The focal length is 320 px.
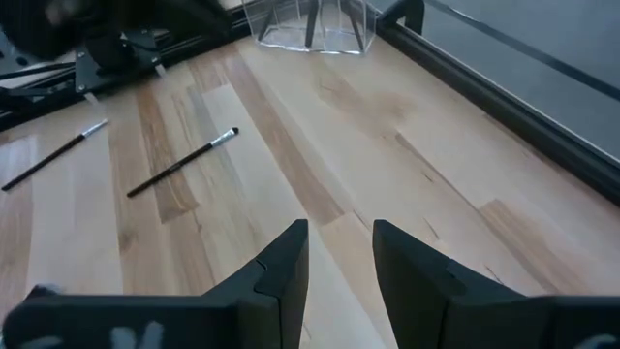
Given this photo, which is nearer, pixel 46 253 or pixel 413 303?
pixel 413 303

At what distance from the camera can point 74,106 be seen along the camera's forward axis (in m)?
0.457

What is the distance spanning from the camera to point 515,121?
1.030 ft

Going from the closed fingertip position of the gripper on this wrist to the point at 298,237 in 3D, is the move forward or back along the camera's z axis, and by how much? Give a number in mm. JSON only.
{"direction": "back", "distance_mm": 19}

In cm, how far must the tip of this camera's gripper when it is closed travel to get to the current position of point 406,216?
18.6

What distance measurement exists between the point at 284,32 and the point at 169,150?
0.776 feet

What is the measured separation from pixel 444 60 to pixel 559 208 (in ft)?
0.691

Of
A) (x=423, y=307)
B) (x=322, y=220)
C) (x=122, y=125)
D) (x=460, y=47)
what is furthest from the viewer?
(x=460, y=47)

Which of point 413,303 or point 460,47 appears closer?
point 413,303

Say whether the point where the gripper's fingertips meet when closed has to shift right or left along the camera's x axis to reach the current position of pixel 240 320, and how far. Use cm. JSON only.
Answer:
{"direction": "left", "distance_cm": 1.9}

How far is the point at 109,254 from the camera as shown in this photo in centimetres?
29.6

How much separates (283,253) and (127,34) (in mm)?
567

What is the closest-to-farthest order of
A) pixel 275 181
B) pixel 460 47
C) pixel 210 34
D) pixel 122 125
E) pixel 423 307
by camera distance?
pixel 423 307 → pixel 210 34 → pixel 275 181 → pixel 122 125 → pixel 460 47

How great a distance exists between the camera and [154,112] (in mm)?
422

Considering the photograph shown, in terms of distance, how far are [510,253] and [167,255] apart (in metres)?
0.293

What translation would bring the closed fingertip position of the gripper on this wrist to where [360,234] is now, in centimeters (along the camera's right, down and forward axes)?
(3.3, 3.2, 16.5)

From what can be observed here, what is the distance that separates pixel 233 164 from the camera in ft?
1.135

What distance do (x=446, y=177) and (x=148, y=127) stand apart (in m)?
0.361

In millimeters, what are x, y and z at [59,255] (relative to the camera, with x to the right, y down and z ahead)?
(-245, 78, 303)

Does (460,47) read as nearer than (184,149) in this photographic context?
No

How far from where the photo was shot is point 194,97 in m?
0.431

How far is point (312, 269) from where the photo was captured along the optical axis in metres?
0.261

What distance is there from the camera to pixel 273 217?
0.974ft

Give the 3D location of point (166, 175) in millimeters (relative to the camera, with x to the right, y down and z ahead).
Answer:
(-161, 0, 348)

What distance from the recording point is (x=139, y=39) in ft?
1.614

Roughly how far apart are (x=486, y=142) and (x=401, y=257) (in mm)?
288

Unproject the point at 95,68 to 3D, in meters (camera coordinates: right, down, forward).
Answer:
(-0.321, -0.160, 0.464)
